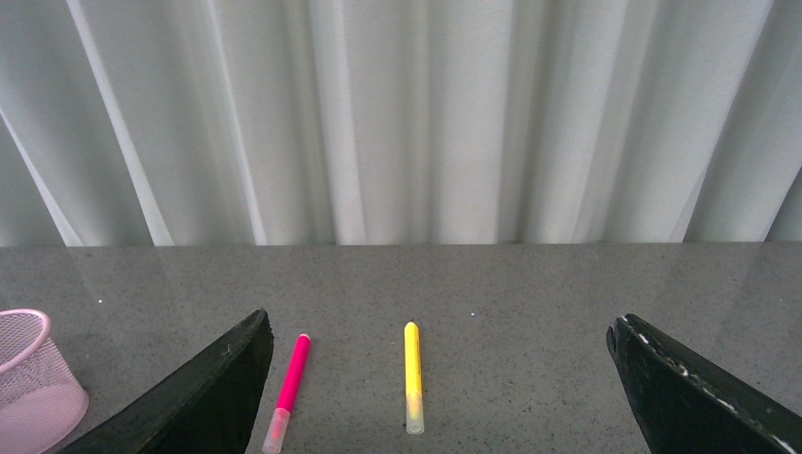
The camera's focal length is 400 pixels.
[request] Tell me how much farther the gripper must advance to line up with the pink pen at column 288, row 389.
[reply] About 178 mm.
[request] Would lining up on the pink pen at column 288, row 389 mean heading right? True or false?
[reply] False.
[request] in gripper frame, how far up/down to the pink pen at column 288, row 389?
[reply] Down 249 mm.
